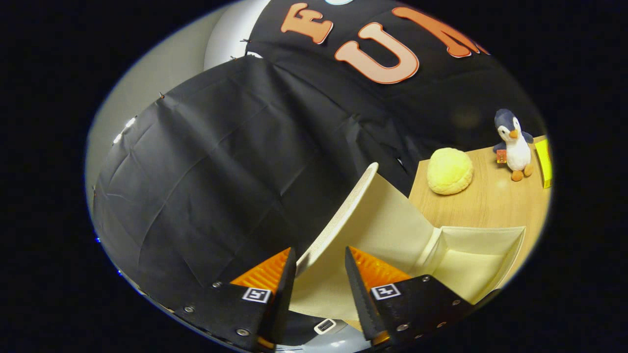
Which is nearer in depth, pixel [402, 262] or pixel [331, 147]?
Answer:
Pixel [402, 262].
Do you think pixel [414, 263] or pixel [195, 221] is closer to the camera?
Answer:
Pixel [414, 263].
What's the distance from my viewpoint to pixel [313, 168]? Roughly is fine.
Answer:
73 centimeters.
Quick one: depth of pixel [321, 111]? Roughly is fine.
Answer:
75 centimeters.
Can you estimate how far pixel [414, 263] is from pixel [195, 221]? Roughly is fine.
Answer:
70 centimeters.
Give the depth of pixel [202, 276] relative to the camera. Roughly is fine.
Answer:
42 centimeters.
